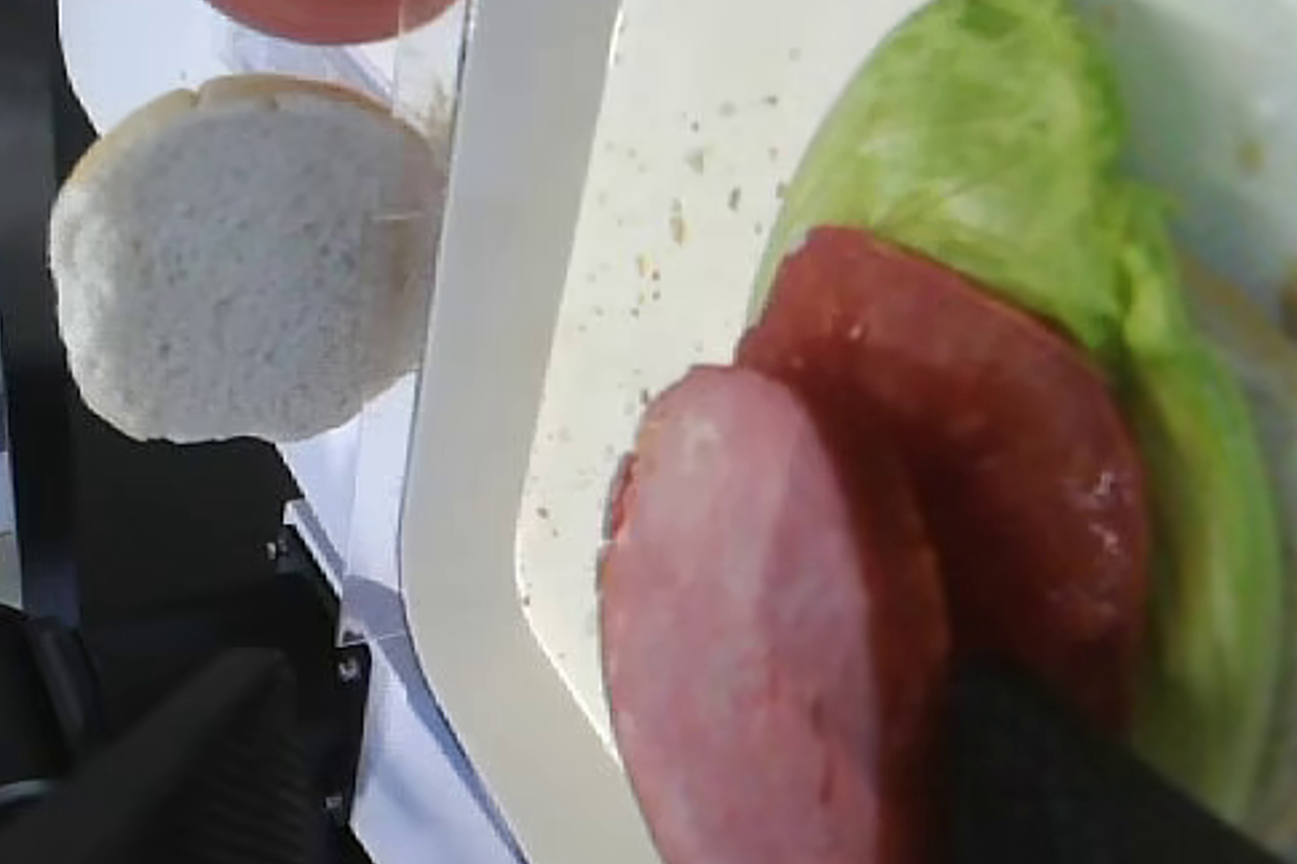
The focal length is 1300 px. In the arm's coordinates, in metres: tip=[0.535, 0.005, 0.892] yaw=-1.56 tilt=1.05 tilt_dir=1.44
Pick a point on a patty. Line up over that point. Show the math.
Patty: at (763, 645)
Going straight down, the gripper lands at: (713, 636)
Offset right in the picture ~ 0.007 m
Offset up in the picture ~ 0.002 m
Picture right, in the arm's axes = (cos(yaw), sin(yaw)) = (cos(-1.56), sin(-1.56)) = (0.011, -1.000)
Picture up, in the arm's axes = (-sin(yaw), cos(yaw)) = (1.000, 0.011)
Move = offset right * picture right + offset up * picture up = 0.007 * (0.011, -1.000) + 0.002 * (1.000, 0.011) = (0.002, -0.007) m
Target = tip + move = (0.535, 0.005) + (0.002, -0.007) = (0.537, -0.002) m
Length of the move = sqrt(0.002**2 + (-0.007)**2) = 0.007 m
Lined up before the move (within 0.02 m)? 0.007 < 0.02, so yes
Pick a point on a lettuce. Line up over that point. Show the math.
Lettuce: at (1022, 140)
Going straight down, the gripper lands at: (713, 636)
Offset right in the picture ~ 0.000 m
Offset up in the picture ~ 0.047 m
Picture right, in the arm's axes = (cos(yaw), sin(yaw)) = (cos(-1.56), sin(-1.56)) = (0.011, -1.000)
Picture up, in the arm's axes = (-sin(yaw), cos(yaw)) = (1.000, 0.011)
Move = offset right * picture right + offset up * picture up = 0.000 * (0.011, -1.000) + 0.047 * (1.000, 0.011) = (0.047, 0.001) m
Target = tip + move = (0.535, 0.005) + (0.047, 0.001) = (0.582, 0.006) m
Length of the move = sqrt(0.047**2 + 0.001**2) = 0.047 m
Lined up before the move (within 0.02 m)? 0.047 >= 0.02, so no
